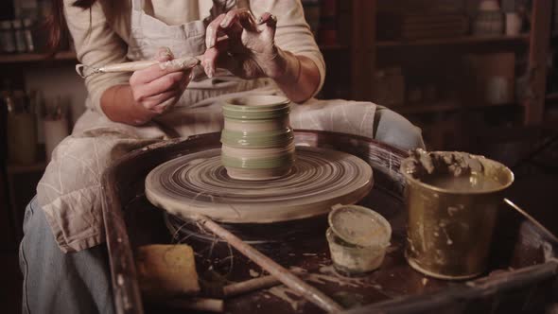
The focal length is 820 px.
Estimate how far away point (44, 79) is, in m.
2.46
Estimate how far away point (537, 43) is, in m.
2.85
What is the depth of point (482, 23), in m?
2.79
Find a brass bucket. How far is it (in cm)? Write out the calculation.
Position in the image: (452, 223)
Endpoints: (424, 273), (489, 159)
Apparent size = √((489 − 424)² + (273 − 159)²) = 131 px
Actual size ≈ 14.9 cm
Distance = focal length × actual size ÷ apparent size = 820 × 14.9 ÷ 131 = 93.3 cm
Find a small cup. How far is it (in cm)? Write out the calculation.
Position in the image: (257, 138)
Endpoints: (257, 95), (257, 180)
Apparent size = 180 − 95 = 85 px
Actual size ≈ 11.5 cm
Distance = focal length × actual size ÷ apparent size = 820 × 11.5 ÷ 85 = 110.9 cm
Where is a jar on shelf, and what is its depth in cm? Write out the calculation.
Position in the image: (20, 129)
Endpoints: (16, 91), (25, 164)
Apparent size = √((25 − 16)² + (164 − 91)²) = 74 px
Actual size ≈ 20.0 cm
Distance = focal length × actual size ÷ apparent size = 820 × 20.0 ÷ 74 = 221.6 cm
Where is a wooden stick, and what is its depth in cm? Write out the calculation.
Position in the image: (252, 285)
Endpoints: (223, 292), (303, 272)
Apparent size = √((303 − 223)² + (292 − 272)²) = 82 px
Actual size ≈ 9.4 cm
Distance = focal length × actual size ÷ apparent size = 820 × 9.4 ÷ 82 = 94.0 cm
